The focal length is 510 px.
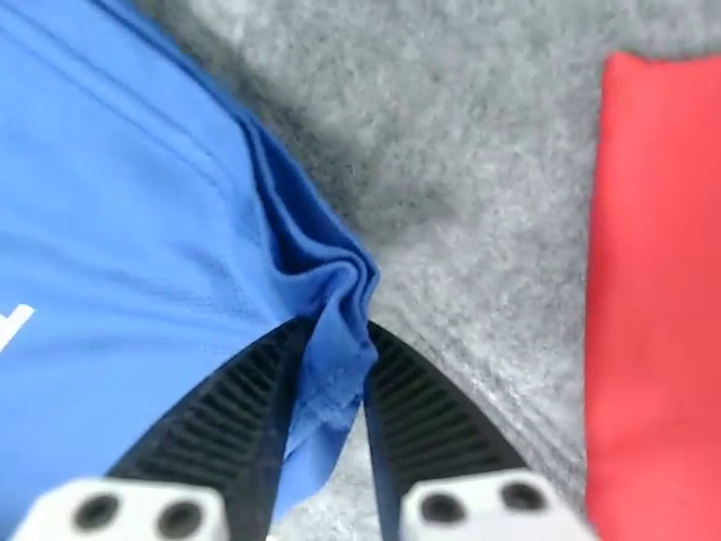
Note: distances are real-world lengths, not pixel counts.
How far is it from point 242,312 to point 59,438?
0.247 ft

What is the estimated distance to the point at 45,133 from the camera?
0.12m

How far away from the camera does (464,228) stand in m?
0.13

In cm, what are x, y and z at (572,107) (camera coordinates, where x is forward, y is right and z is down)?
(11.8, 5.0, -3.6)

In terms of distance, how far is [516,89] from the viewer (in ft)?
0.39

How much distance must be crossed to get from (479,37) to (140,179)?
3.39 inches

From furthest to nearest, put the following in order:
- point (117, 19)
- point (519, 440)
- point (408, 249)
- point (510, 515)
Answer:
point (519, 440) → point (408, 249) → point (117, 19) → point (510, 515)

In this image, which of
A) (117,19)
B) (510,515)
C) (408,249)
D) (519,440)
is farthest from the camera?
(519,440)

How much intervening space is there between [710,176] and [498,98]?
0.193 ft

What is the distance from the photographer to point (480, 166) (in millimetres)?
126

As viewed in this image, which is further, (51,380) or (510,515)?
(51,380)

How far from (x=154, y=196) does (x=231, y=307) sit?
0.03m

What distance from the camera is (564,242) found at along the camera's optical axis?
0.435 ft

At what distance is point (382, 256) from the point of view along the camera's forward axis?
139mm

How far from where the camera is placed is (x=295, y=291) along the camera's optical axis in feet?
0.41

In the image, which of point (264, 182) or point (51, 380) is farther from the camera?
point (51, 380)

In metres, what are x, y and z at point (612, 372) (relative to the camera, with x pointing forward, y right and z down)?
(0.147, 0.074, 0.031)

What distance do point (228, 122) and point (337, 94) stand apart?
0.03 meters

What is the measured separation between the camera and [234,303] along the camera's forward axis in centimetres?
13.5

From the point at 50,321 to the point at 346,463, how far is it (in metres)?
0.10

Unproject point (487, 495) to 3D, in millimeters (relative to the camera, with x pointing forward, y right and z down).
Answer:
(76, 20, 35)

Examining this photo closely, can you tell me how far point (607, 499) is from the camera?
0.525 ft

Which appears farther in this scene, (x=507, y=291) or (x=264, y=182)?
(x=507, y=291)
